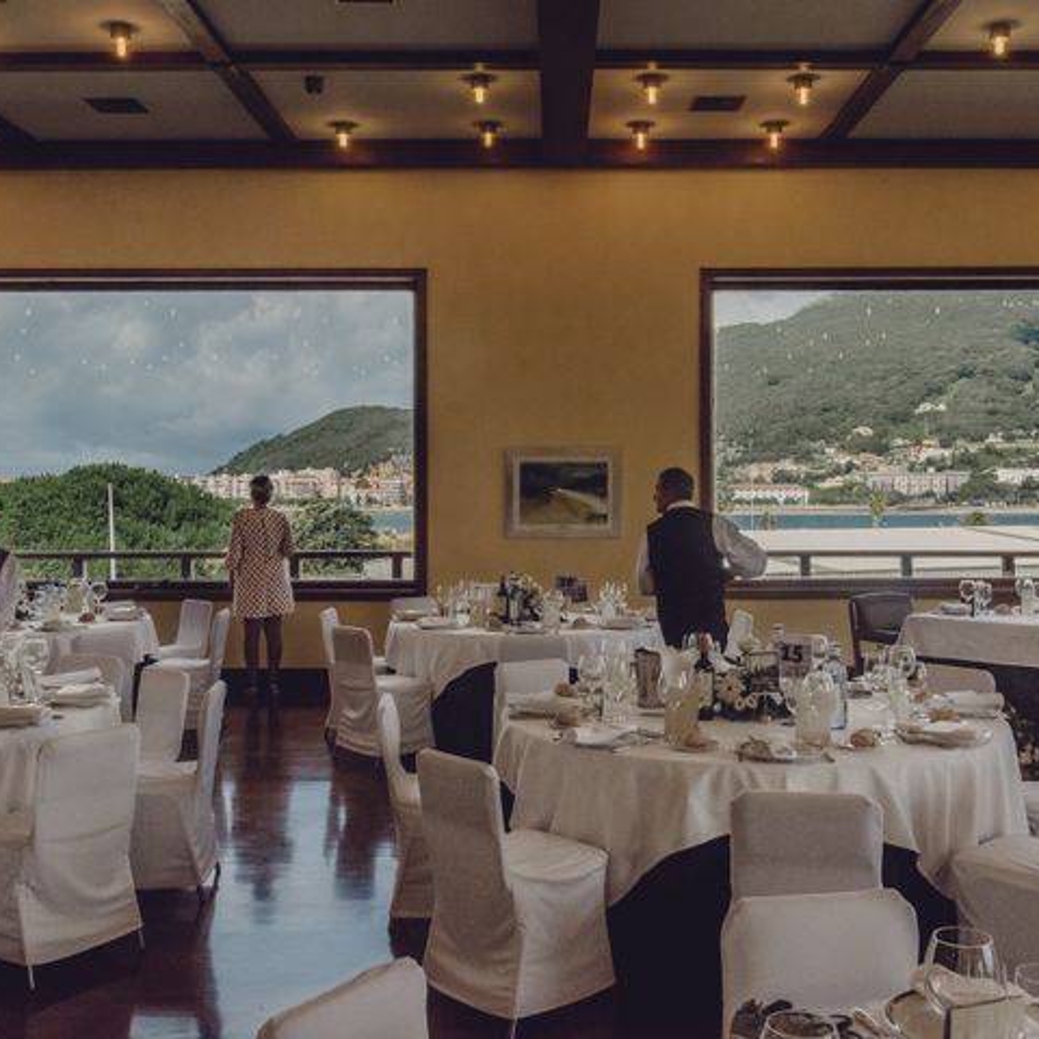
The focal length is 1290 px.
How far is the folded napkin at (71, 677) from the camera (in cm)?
582.6
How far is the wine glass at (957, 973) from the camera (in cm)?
183.2
